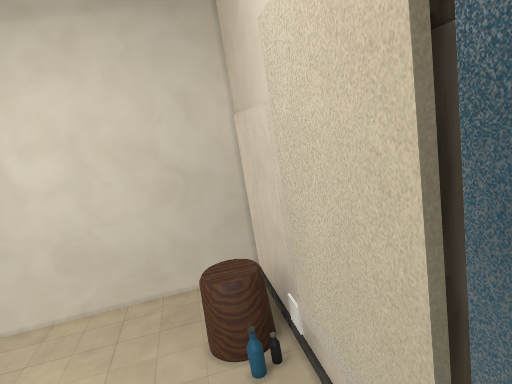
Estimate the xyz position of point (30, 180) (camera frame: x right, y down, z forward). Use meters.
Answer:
(-1.734, -0.088, 2.600)

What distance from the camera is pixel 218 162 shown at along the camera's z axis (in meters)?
2.890

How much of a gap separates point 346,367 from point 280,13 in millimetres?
1108

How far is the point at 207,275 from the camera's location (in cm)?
209.5

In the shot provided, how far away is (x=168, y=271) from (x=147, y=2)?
7.125 ft

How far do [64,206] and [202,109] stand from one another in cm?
134.4

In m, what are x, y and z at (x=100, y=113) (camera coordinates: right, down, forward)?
(-1.211, -0.611, 2.633)

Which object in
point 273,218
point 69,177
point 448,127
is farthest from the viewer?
point 69,177

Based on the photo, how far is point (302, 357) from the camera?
194.0 cm

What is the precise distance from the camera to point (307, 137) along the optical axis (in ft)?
3.282

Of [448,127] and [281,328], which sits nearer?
[448,127]

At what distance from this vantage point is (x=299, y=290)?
144.6 cm

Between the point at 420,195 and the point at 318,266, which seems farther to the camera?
the point at 318,266

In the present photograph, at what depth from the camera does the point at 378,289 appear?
0.761 meters

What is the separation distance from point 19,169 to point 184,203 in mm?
1259

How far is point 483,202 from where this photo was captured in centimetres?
42.1

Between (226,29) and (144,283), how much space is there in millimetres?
2164

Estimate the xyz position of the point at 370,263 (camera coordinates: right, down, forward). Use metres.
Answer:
(0.262, 0.164, 0.774)

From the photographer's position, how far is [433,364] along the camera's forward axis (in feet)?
2.022

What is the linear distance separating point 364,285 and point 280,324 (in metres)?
1.612

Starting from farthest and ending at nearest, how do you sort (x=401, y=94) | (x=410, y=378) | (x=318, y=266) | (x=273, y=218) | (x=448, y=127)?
1. (x=273, y=218)
2. (x=318, y=266)
3. (x=410, y=378)
4. (x=448, y=127)
5. (x=401, y=94)

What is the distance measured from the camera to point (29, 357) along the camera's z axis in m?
2.392

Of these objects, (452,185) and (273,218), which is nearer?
(452,185)
